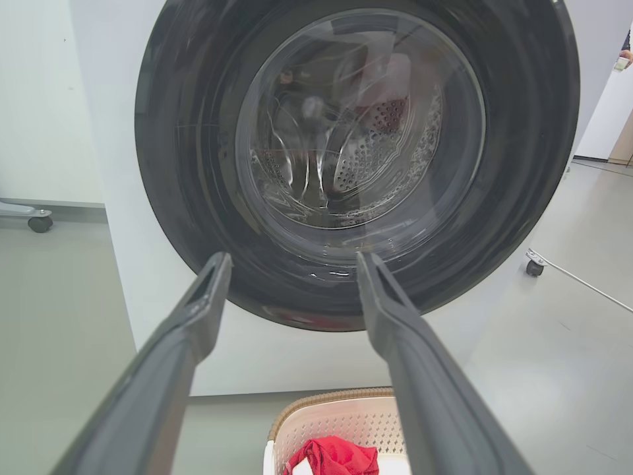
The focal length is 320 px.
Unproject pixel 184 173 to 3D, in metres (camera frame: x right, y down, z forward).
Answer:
(-0.145, -0.071, 0.347)

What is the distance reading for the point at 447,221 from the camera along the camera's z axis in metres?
0.460

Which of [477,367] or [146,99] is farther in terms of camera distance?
[477,367]

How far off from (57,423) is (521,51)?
2.759ft

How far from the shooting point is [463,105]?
1.291ft

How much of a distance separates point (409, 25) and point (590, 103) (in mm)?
257

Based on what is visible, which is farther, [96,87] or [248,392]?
[248,392]

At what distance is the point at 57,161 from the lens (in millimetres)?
960

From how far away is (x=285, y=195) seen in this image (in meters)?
0.436

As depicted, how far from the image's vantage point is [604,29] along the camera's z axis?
1.204 ft

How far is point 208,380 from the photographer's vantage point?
545mm

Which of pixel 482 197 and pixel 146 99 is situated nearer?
pixel 146 99

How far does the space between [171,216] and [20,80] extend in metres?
0.879

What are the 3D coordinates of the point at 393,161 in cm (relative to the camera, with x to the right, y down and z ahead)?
(10.4, -10.2, 44.9)

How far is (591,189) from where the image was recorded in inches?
93.66

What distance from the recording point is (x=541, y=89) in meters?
0.366

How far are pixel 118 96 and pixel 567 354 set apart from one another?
1.125m

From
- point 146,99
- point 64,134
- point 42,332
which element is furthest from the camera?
point 64,134

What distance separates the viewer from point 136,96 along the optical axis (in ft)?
0.981

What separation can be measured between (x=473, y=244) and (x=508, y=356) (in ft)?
1.775

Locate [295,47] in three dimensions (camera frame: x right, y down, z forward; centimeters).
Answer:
(-2.2, -19.0, 32.4)

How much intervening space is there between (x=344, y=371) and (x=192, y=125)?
48.6cm

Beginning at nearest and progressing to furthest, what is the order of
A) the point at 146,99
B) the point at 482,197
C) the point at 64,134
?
the point at 146,99, the point at 482,197, the point at 64,134
